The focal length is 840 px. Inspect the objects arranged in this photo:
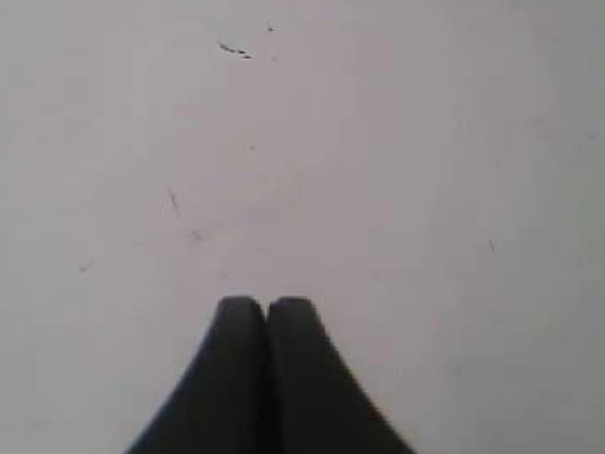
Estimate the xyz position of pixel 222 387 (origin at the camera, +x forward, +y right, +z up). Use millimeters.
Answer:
(92, -9, -17)

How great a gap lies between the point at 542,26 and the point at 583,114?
42 mm

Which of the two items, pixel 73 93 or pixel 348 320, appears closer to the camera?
pixel 348 320

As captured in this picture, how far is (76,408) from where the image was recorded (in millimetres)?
231

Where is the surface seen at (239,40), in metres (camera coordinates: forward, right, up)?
(0.307, -0.023, 0.069)

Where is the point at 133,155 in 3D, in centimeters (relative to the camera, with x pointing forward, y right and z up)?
(28.0, -5.7, 2.4)

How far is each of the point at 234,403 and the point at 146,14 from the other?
25.9cm

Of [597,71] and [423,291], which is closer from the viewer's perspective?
[423,291]

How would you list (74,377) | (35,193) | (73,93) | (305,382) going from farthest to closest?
(73,93)
(35,193)
(74,377)
(305,382)

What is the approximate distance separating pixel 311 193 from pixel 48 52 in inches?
4.90

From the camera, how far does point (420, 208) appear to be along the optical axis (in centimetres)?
25.7

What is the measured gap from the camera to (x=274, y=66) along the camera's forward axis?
0.298m

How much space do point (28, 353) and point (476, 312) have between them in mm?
125

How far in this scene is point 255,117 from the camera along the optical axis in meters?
0.285

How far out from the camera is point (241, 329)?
4.15 inches

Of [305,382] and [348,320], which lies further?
[348,320]

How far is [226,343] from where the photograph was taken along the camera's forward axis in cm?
10.2

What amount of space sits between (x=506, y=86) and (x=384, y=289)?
8.8cm

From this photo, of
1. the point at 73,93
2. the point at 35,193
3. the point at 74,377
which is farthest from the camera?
the point at 73,93

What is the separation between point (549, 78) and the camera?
28.3cm

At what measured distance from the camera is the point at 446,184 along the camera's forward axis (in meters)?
0.261

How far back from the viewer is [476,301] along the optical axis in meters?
0.238

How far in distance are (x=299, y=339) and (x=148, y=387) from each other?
138 mm
